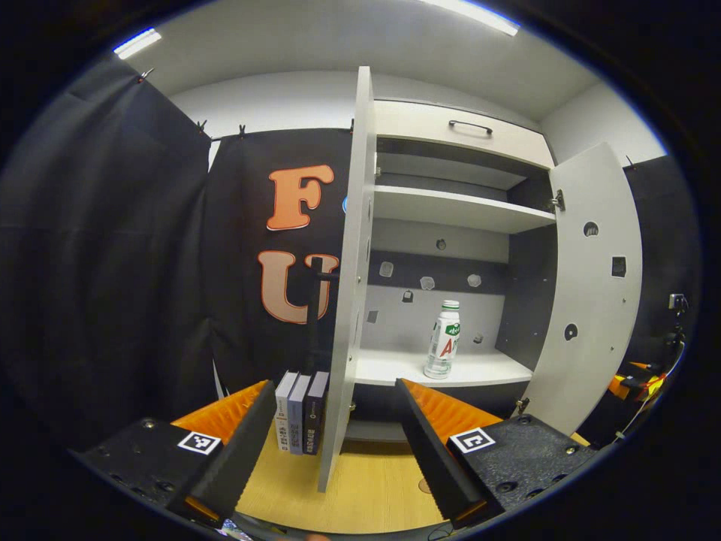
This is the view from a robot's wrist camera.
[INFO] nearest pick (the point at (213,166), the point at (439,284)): The point at (439,284)
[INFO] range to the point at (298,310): 90.3 cm
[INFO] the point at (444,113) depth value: 47.7 cm
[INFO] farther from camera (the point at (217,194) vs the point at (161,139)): The point at (217,194)
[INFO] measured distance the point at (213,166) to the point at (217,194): 19.4 cm
